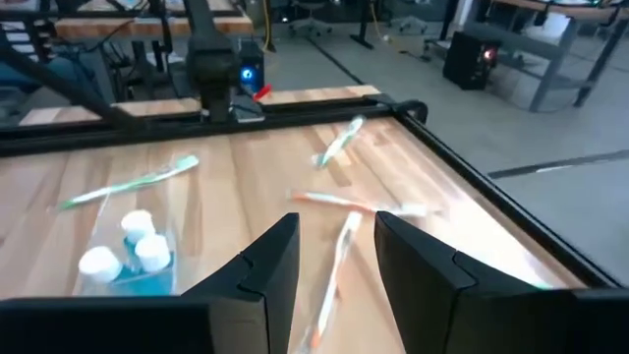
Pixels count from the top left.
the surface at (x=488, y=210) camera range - 454 millimeters
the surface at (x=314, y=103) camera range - 686 millimeters
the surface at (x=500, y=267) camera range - 372 millimeters
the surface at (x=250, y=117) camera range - 600 millimeters
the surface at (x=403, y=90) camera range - 3106 millimeters
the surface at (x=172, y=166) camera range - 501 millimeters
